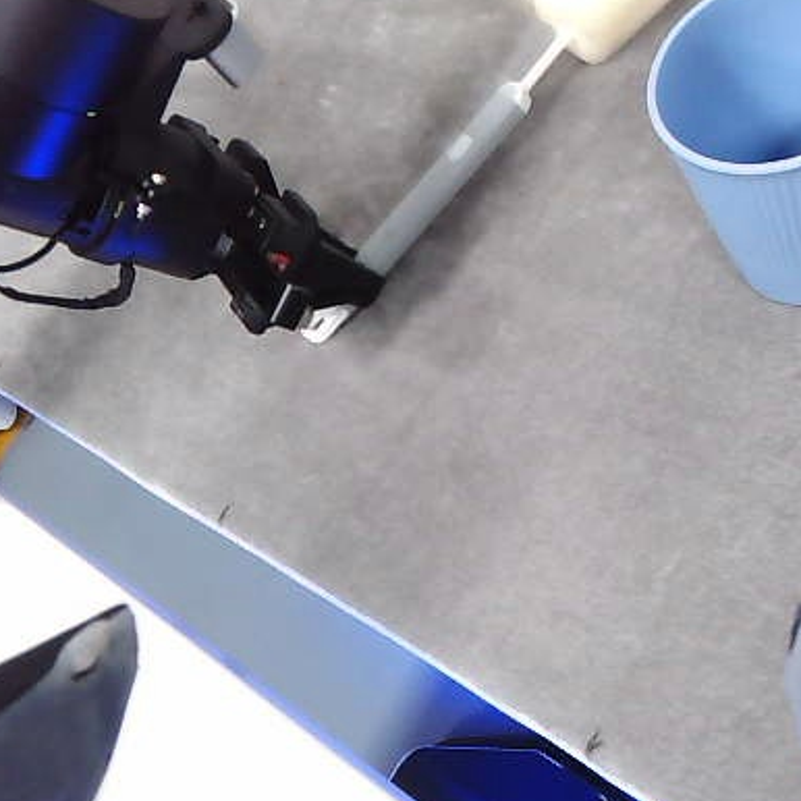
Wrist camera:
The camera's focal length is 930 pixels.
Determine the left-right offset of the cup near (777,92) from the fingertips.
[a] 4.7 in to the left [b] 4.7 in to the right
b
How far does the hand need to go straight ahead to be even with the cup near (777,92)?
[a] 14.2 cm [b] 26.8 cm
b
